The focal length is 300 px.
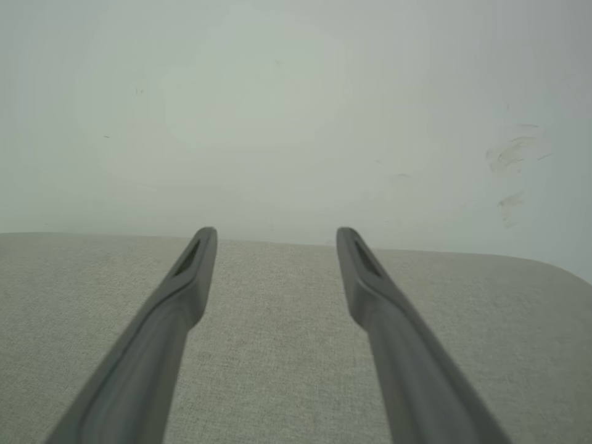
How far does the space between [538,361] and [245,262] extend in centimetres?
33.4

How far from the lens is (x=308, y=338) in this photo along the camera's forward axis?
29.3cm

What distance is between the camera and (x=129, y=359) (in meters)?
0.061

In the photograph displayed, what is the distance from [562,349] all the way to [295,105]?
0.523 metres

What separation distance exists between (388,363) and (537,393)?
0.274 meters

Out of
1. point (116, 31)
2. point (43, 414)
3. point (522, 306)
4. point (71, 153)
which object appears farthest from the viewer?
point (71, 153)

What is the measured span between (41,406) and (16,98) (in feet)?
2.492

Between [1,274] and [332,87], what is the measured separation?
623 millimetres

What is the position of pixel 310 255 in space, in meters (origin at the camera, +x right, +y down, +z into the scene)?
(0.021, 0.050, 0.458)

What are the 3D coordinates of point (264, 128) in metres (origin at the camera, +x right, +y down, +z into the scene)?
(-0.066, -0.192, 0.608)

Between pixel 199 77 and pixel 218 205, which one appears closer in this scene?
pixel 199 77

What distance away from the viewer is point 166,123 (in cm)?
62.6

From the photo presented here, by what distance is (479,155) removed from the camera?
1.922 ft

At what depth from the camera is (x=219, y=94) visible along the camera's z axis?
0.591m

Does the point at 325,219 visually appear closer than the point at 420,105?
No

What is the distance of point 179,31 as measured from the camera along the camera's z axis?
55.4cm

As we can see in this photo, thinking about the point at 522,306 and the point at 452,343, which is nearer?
the point at 452,343

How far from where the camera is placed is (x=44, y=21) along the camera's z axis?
567mm

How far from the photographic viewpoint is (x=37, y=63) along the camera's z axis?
60.2cm

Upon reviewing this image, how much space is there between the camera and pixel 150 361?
2.45 inches

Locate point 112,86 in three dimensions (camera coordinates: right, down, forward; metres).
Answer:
(-0.394, -0.292, 0.607)

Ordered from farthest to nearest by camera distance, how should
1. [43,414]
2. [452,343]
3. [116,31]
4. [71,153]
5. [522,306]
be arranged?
[71,153] > [116,31] > [522,306] > [452,343] > [43,414]

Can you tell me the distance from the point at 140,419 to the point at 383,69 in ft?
2.009
